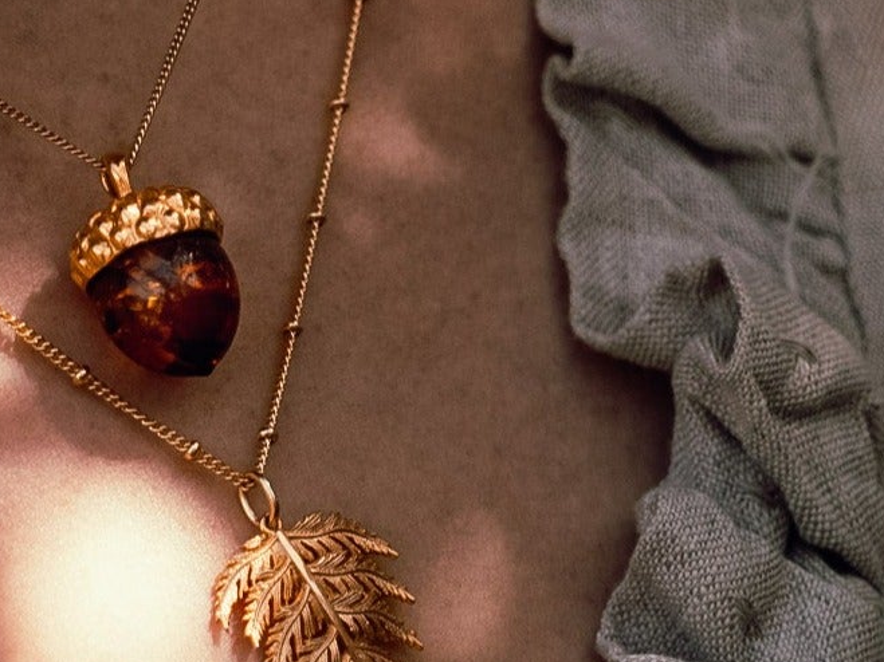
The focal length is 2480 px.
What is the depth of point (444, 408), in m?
0.227
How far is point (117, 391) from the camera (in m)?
0.223
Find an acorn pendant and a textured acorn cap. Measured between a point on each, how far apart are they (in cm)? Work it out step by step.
Acorn pendant: at (158, 275), depth: about 22.0 cm
Textured acorn cap: at (137, 227), depth: about 22.2 cm
Offset across the image: about 0.5 cm
Depth offset = 22.2 - 22.0 = 0.2 cm
Distance = sqrt(offset across the image^2 + depth offset^2) = sqrt(0.5^2 + 0.2^2) = 0.5 cm
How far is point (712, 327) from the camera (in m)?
0.227
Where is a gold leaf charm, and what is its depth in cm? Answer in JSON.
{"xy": [327, 635], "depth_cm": 21.2}
